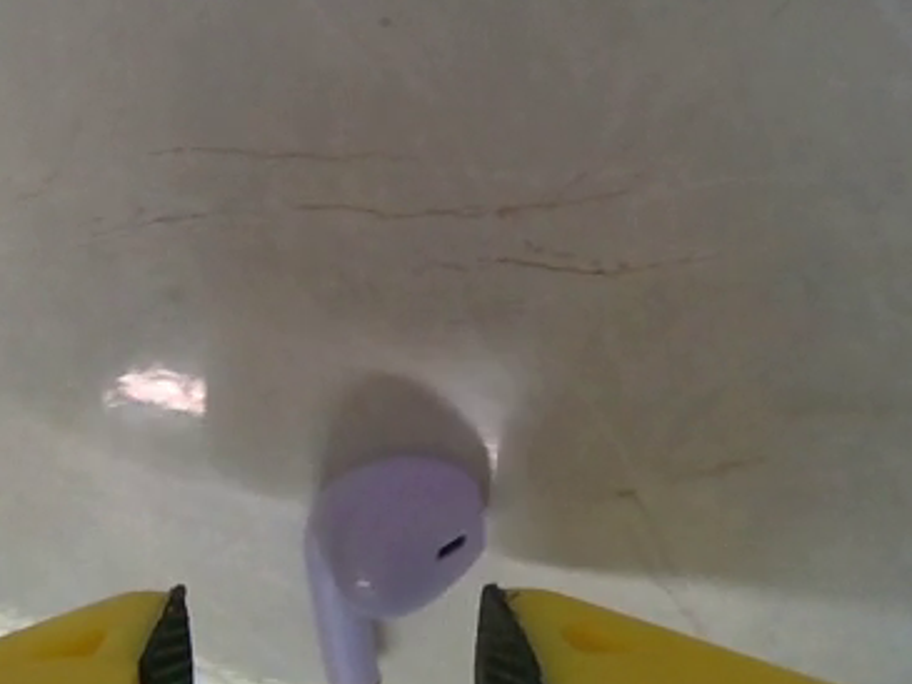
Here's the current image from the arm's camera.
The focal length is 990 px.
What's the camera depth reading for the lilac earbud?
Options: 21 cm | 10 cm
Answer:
10 cm
